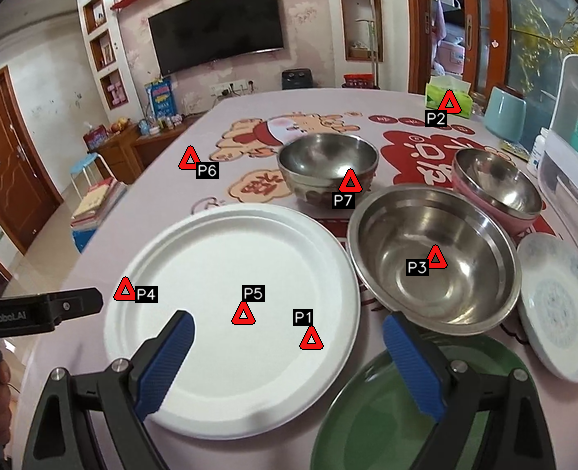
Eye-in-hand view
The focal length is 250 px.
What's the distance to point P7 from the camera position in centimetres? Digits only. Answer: 22.9
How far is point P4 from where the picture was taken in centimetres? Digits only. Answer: 21.9
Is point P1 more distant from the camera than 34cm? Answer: no
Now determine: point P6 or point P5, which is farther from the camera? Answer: point P6
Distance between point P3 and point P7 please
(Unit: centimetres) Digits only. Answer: 11.0
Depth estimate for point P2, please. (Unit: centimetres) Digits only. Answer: 49.0
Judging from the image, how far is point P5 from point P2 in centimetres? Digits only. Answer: 69.3
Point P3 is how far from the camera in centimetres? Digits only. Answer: 20.8
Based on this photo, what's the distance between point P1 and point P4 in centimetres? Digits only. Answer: 19.6
